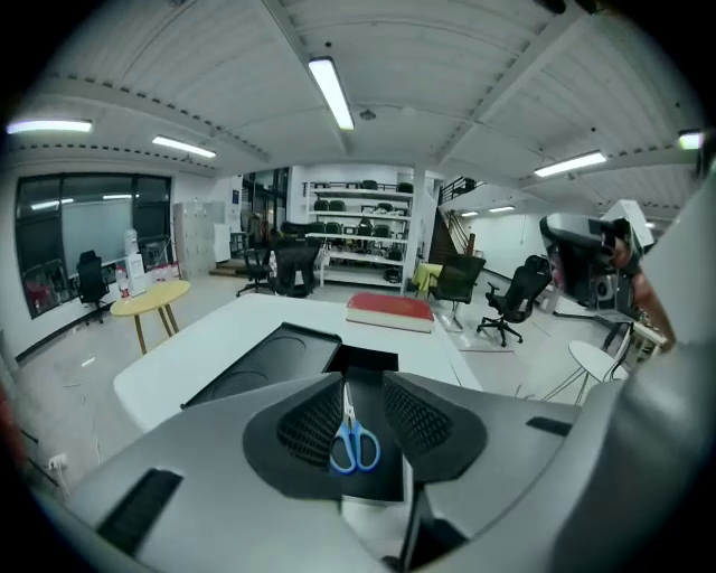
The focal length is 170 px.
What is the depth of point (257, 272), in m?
2.47
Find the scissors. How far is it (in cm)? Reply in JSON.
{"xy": [352, 441], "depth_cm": 19.8}
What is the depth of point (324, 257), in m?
3.06
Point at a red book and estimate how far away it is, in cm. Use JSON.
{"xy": [391, 310], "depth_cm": 52.5}
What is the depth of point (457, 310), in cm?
250.4
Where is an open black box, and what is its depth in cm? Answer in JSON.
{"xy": [370, 365], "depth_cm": 33.8}
